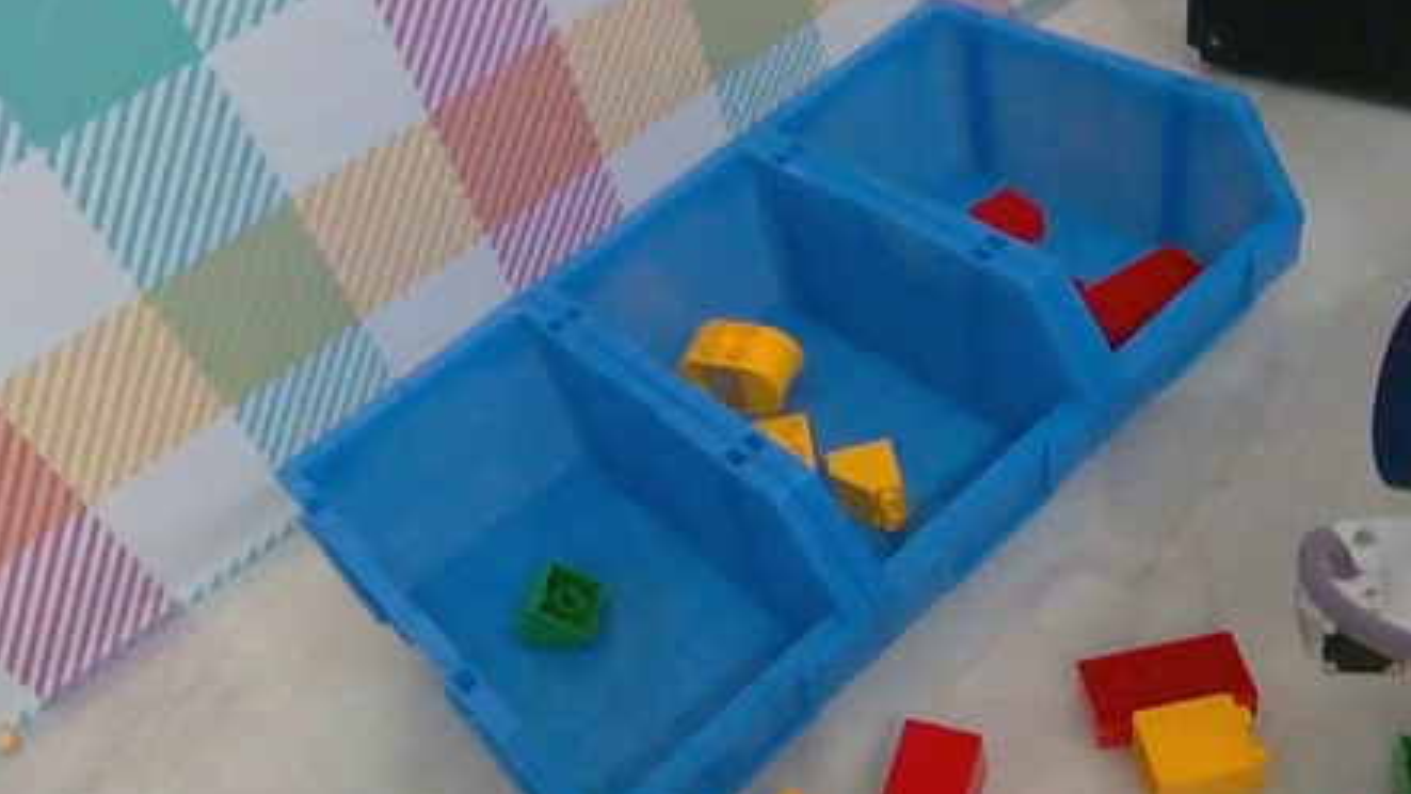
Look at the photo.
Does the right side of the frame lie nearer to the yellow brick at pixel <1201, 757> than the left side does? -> yes
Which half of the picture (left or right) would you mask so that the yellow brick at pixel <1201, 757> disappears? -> right
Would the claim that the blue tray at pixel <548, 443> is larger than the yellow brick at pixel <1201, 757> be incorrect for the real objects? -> no
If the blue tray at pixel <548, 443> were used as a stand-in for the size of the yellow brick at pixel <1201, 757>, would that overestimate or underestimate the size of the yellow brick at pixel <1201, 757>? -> overestimate
